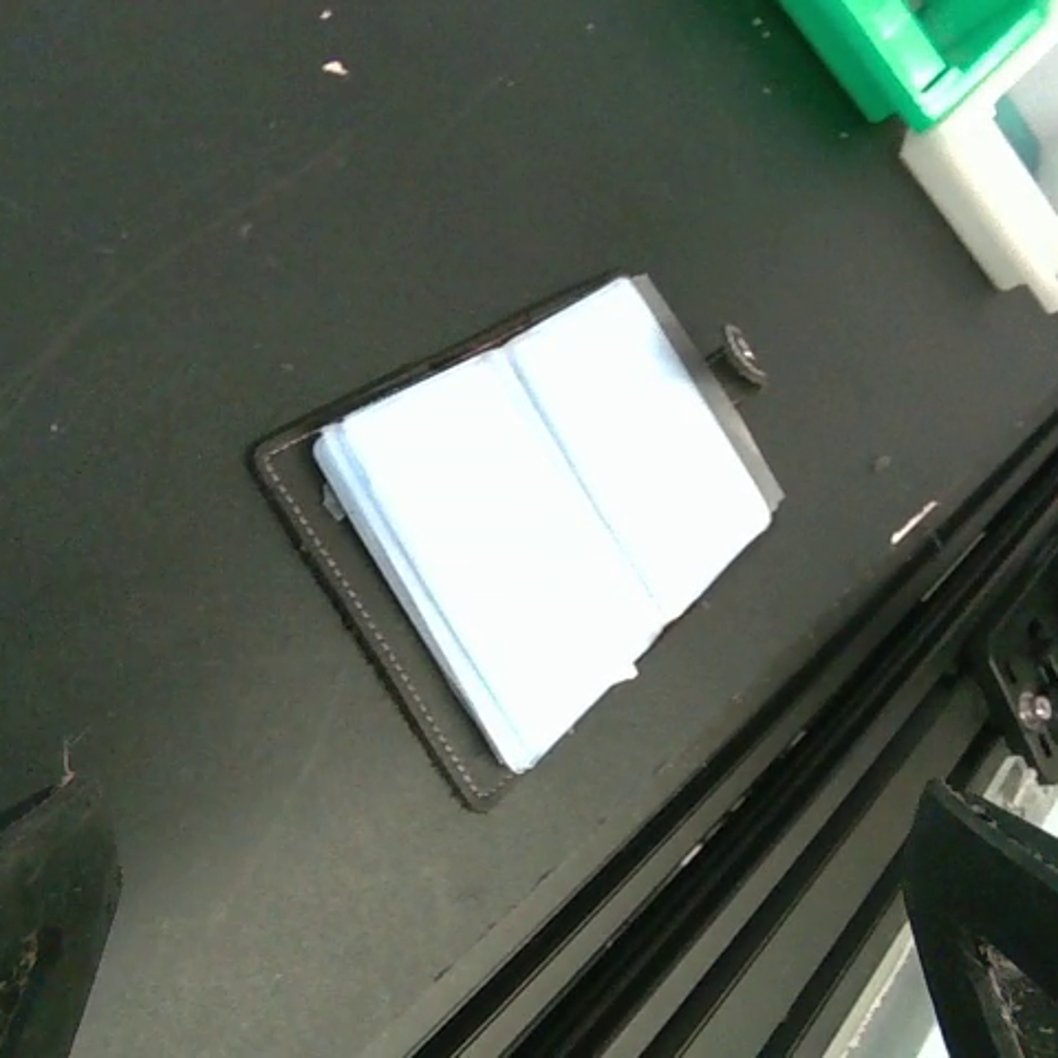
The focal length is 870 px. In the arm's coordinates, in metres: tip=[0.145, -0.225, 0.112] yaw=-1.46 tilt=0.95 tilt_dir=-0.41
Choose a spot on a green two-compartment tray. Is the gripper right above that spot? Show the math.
Green two-compartment tray: pixel (909, 60)
Spot straight below the gripper: (220, 834)
Offset right in the picture ≈ 0.252 m
Offset up in the picture ≈ 0.331 m
Picture right, in the arm's axes = (cos(yaw), sin(yaw)) = (cos(-1.46), sin(-1.46)) = (0.111, -0.994)
Picture up, in the arm's axes = (-sin(yaw), cos(yaw)) = (0.994, 0.111)
Move = offset right * picture right + offset up * picture up = 0.252 * (0.111, -0.994) + 0.331 * (0.994, 0.111) = (0.357, -0.214) m
Target = tip + move = (0.145, -0.225) + (0.357, -0.214) = (0.502, -0.439) m
Length of the move = sqrt(0.357^2 + (-0.214)^2) = 0.416 m
Lined up (within 0.02 m)? 0.416 >= 0.02, so no
